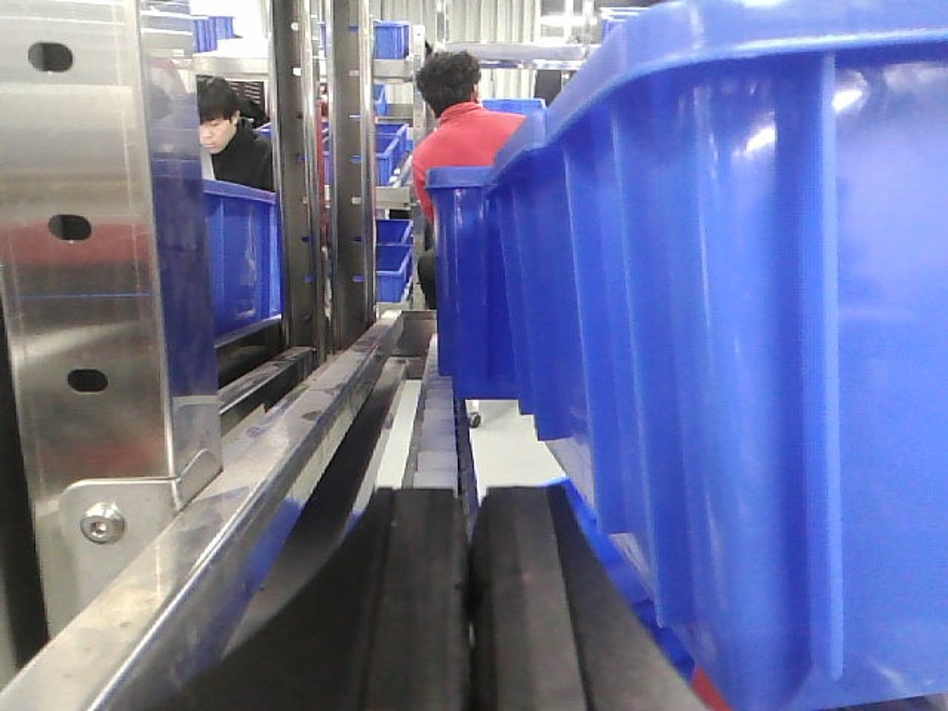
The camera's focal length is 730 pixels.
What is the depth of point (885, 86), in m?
0.155
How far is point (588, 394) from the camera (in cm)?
26.5
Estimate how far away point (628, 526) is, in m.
0.241
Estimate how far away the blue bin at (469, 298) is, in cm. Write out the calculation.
Actual size ≈ 17.6 cm
Opposite edges: (455, 168), (480, 397)
Apparent size = √((480 − 455)² + (397 − 168)²) = 230 px
Distance from the camera = focal length × actual size / apparent size = 730 × 17.6 / 230 = 55.9 cm
